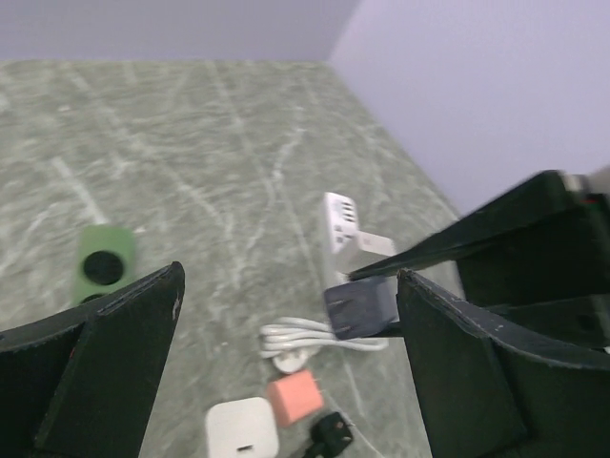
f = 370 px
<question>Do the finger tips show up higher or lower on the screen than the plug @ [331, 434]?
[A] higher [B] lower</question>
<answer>[A] higher</answer>
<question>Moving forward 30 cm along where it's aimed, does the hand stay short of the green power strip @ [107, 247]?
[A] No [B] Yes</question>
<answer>[A] No</answer>
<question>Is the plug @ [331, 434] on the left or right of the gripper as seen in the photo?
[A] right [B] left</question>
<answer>[A] right</answer>
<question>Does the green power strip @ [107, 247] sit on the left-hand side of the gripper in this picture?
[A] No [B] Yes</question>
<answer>[B] Yes</answer>
